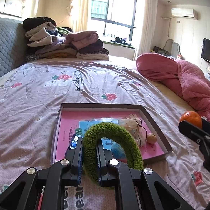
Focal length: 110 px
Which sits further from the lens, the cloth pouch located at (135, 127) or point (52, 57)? Point (52, 57).
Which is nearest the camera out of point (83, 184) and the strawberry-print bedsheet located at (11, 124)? Point (83, 184).
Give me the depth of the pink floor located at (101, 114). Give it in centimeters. About 37.8 centimeters.
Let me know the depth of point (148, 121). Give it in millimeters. About 373 millimeters.
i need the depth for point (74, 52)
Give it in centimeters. About 113.3 centimeters.
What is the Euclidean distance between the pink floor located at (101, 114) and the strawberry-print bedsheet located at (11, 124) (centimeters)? About 30.2 centimeters.
